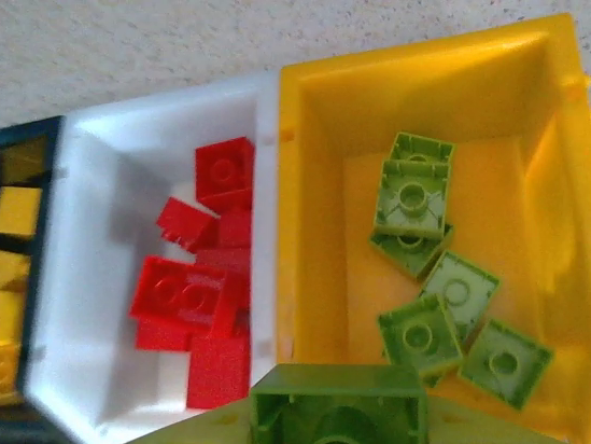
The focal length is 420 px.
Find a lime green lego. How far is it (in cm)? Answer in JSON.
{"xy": [467, 288], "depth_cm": 20.9}
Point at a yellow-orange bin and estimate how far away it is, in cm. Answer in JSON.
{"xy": [501, 92], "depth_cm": 19.0}
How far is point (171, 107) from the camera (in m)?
0.203
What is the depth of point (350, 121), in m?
0.211
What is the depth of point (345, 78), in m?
0.180
